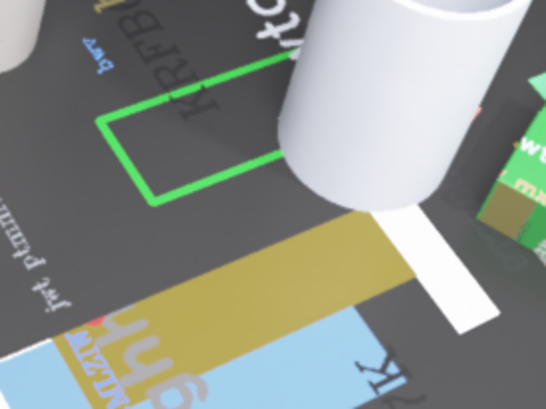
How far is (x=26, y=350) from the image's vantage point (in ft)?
1.585

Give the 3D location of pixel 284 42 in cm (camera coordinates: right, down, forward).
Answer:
(0.5, -7.2, 59.9)

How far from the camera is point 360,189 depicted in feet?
1.772

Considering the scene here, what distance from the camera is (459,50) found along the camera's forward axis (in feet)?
1.558

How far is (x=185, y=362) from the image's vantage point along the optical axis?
0.493 metres

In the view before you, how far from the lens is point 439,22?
0.462 metres

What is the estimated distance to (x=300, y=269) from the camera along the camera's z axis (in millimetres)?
528

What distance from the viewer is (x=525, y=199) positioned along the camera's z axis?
53.8 cm

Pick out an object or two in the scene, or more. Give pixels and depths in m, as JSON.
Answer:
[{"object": "mug", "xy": [400, 56], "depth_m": 0.478}]

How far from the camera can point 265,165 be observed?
555mm
